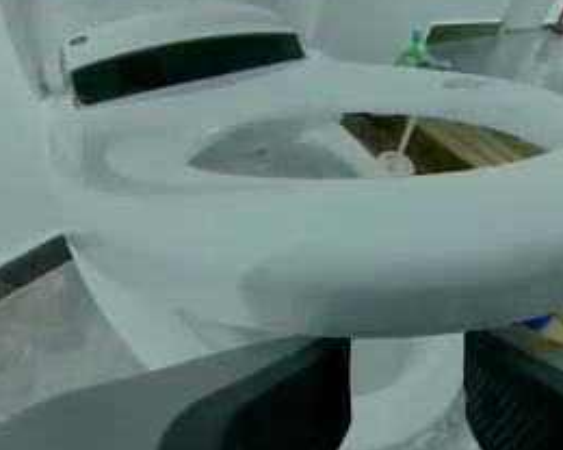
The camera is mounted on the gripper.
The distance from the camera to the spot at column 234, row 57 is 416 mm.
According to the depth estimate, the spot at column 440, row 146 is 934 mm from the camera.
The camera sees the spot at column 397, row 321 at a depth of 93 mm.
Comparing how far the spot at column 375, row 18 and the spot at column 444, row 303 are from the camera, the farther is the spot at column 375, row 18.
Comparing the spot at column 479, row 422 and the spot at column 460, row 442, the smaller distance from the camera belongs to the spot at column 479, row 422.
